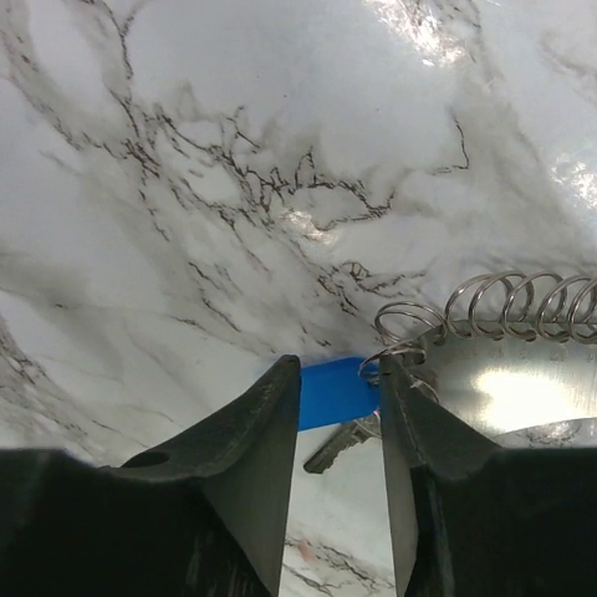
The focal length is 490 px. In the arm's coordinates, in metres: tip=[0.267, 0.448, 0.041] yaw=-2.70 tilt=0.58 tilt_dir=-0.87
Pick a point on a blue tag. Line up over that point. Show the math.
Blue tag: at (336, 397)
Where the gripper would land: (350, 338)
Offset right in the picture ~ -0.005 m
Offset up in the picture ~ -0.020 m
Picture right, in the arm's axes = (cos(yaw), sin(yaw)) = (cos(-2.70), sin(-2.70)) = (-0.904, -0.427)
Picture up, in the arm's axes = (-sin(yaw), cos(yaw)) = (0.427, -0.904)
Move = offset right * picture right + offset up * picture up = -0.005 * (-0.904, -0.427) + (-0.020) * (0.427, -0.904) = (-0.004, 0.020) m
New position = tip + move = (0.267, 0.448) + (-0.004, 0.020) = (0.263, 0.468) m
Length of the move = sqrt((-0.004)**2 + 0.020**2) = 0.02040 m
Lined up before moving (within 0.02 m)? 0.02040 >= 0.02, so no
